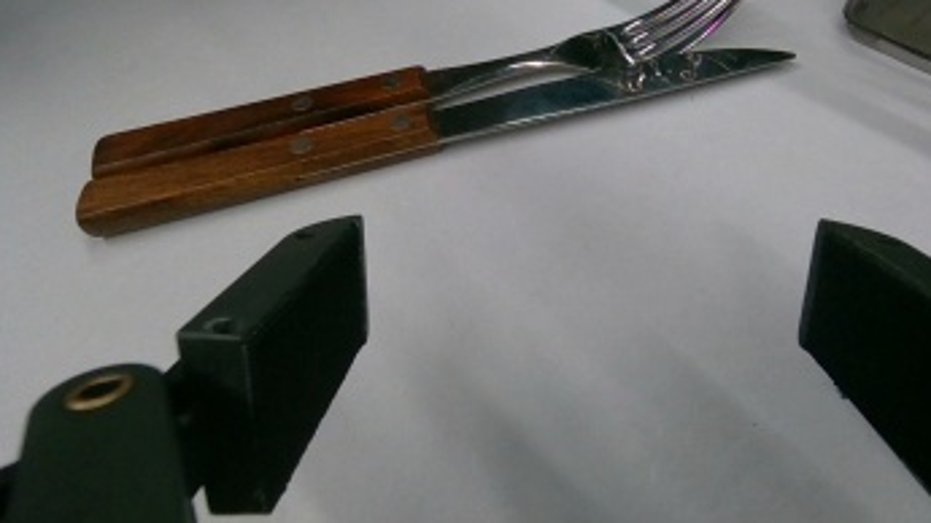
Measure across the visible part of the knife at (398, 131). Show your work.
Actual span ~ 18.7 cm
Edge pixels: (75, 212), (732, 48)
Span in pixels = sqrt((732 - 75)**2 + (212 - 48)**2) = 677 px
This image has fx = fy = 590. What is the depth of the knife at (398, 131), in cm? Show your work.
Distance from the camera = focal length * actual span / span in pixels = 590 * 18.7 / 677 = 16.3 cm
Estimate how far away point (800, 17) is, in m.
0.188
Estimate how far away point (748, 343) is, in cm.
12.4
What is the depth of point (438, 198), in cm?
15.6
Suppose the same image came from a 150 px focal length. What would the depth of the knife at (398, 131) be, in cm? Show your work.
Distance from the camera = focal length * actual span / span in pixels = 150 * 18.7 / 677 = 4.1 cm
